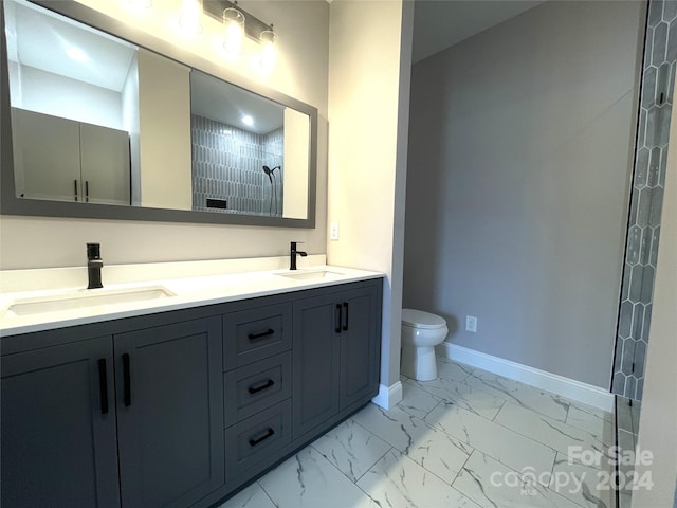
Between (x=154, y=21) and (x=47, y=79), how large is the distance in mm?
506

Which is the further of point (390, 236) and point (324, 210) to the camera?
point (324, 210)

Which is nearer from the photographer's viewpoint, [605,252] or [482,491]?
[482,491]

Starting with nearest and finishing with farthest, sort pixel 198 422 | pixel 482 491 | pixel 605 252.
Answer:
pixel 198 422, pixel 482 491, pixel 605 252

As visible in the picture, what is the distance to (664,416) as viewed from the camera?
0.70 m

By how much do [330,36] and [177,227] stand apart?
1.63 metres

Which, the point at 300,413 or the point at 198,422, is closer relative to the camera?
the point at 198,422

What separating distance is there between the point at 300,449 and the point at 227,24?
7.05 ft

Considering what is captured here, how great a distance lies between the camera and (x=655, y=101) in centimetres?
153

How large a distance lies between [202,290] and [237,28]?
1.36 metres

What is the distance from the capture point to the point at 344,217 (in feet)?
6.31

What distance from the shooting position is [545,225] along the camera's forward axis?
1.93m

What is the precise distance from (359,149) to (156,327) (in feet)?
4.77

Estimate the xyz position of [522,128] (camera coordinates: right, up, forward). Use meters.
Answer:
(1.27, 0.87, 2.00)

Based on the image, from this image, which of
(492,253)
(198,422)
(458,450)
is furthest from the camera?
(492,253)

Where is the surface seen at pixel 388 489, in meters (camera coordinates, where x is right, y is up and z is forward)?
(0.21, -0.97, 1.18)

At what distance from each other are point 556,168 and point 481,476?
5.98 feet

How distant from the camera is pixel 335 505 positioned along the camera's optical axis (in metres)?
1.11

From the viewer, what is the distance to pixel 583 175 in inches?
69.9

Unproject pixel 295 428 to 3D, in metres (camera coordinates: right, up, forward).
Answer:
(-0.19, -0.78, 1.29)

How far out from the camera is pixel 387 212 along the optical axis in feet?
5.49

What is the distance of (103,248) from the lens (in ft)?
3.88

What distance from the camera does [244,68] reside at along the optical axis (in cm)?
158
